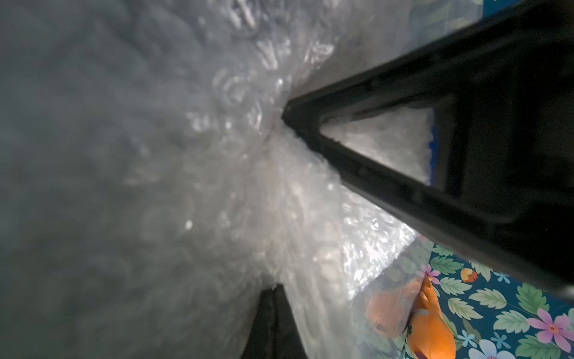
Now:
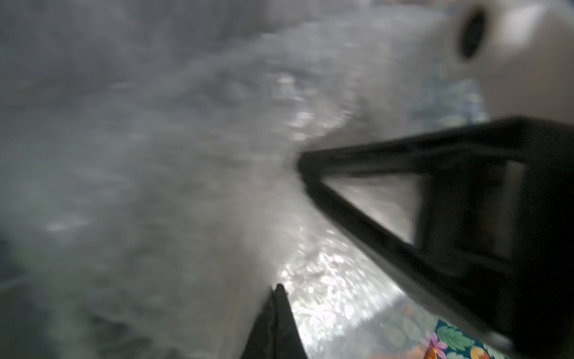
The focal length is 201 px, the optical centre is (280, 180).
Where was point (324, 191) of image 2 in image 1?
moved
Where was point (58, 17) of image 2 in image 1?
out of view
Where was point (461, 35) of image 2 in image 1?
out of view
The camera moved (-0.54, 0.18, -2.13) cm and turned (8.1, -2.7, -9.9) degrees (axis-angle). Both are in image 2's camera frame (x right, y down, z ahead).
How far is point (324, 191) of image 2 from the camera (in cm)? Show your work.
Match in image 1: it moved, so can't triangulate
Depth by eye: about 9.4 cm
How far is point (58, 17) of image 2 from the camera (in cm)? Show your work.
Match in image 1: out of view, so can't triangulate
Depth by eye: about 5.3 cm
